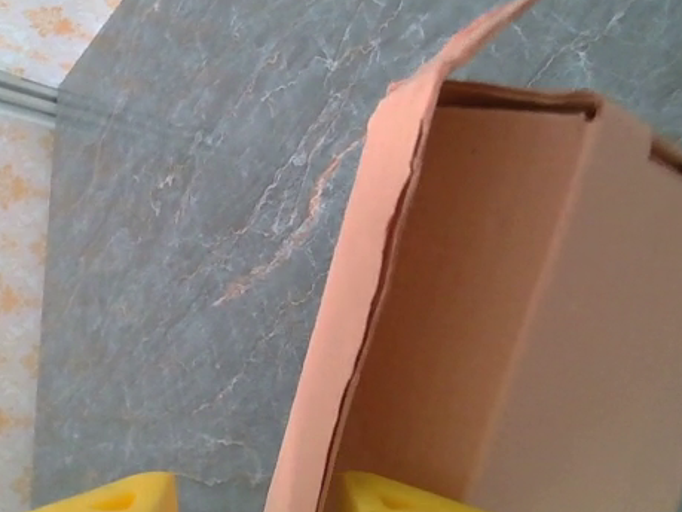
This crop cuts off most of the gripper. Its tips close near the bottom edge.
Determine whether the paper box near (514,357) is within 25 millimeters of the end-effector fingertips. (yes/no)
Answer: no
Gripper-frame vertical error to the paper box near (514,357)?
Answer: up: 23 millimeters
